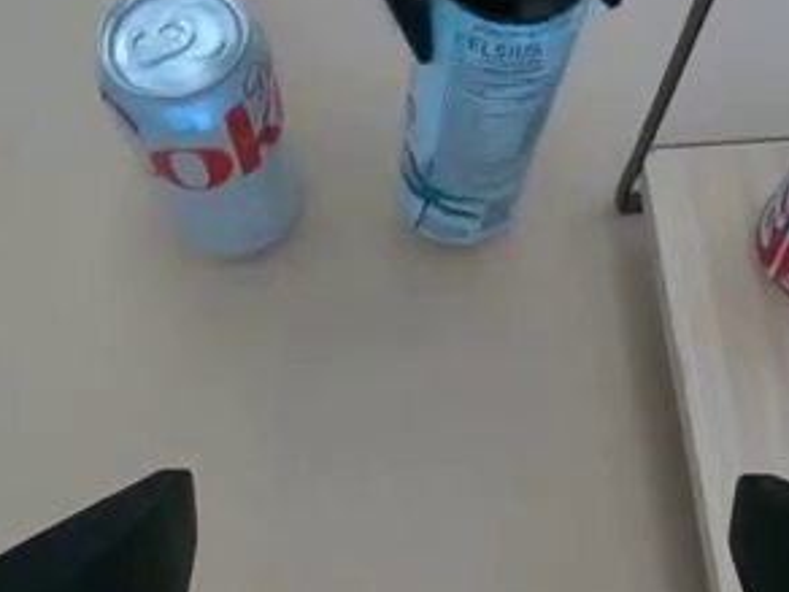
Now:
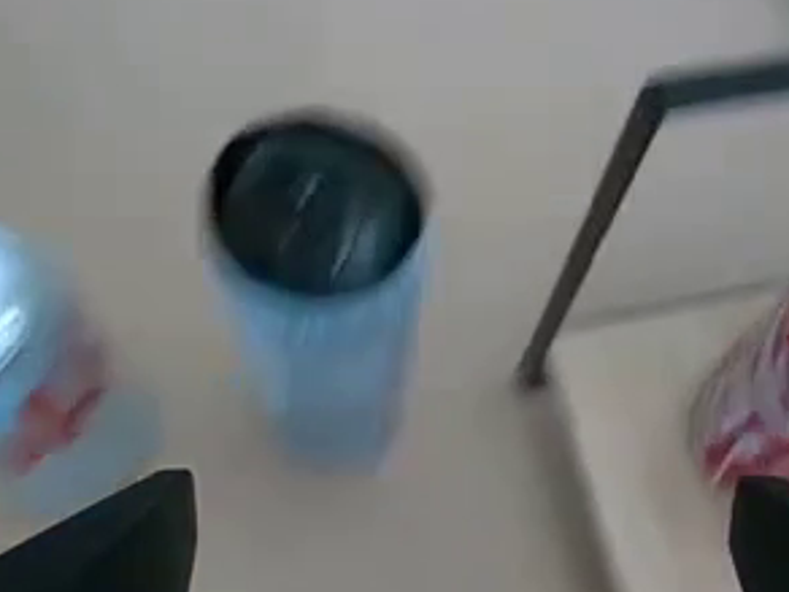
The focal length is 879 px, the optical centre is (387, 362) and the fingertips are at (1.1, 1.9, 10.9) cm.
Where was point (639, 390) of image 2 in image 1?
[714, 201]
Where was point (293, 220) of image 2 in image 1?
out of view
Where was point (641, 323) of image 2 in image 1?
[725, 146]
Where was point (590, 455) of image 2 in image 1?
[666, 264]
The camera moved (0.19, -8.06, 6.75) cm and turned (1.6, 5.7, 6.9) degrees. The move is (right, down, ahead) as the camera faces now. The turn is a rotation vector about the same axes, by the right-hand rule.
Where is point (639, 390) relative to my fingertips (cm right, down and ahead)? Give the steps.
In image 1: (714, 201)
Lens distortion: small
Corrected for the turn = (714, 201) rotated by (-1.6, -5.7, -6.9) degrees = (597, 199)
Disparity in y = 199 - 390 = -191 px
Pixels from centre = 199 - 362 = -163 px
Depth = (focal length * move down - pixels from centre * move ahead) / disparity = (879 * (-8.06) - (-163) * 6.75) / (-191) = (-7084.74 - (-1100.25)) / (-191) = -5984.49 / (-191) = 31.3 cm
Right of the camera = (x - centre x) * depth / focal length = (639 - 387) * 31.3 / 879 = 9.0 cm
Down from the camera = (y - centre y) * depth / focal length = (390 - 362) * 31.3 / 879 = 1.0 cm
From the fingertips = (right, down, depth) - fingertips = (9.0, 1.0, 31.3) - (1.1, 1.9, 10.9) = (7.9, -0.9, 20.4) cm
Between the fingers? no
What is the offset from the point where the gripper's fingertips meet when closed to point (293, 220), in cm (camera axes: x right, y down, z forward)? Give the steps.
In image 1: out of view, so can't triangulate
Estimated depth ≈ 20.5 cm
Right of the camera = (x - centre x) * depth / focal length = (293 - 387) * 20.5 / 879 = -2.2 cm
Down from the camera = (y - centre y) * depth / focal length = (220 - 362) * 20.5 / 879 = -3.3 cm
From the fingertips = (right, down, depth) - fingertips = (-2.2, -3.3, 20.5) - (1.1, 1.9, 10.9) = (-3.3, -5.2, 9.6) cm
Between the fingers? no
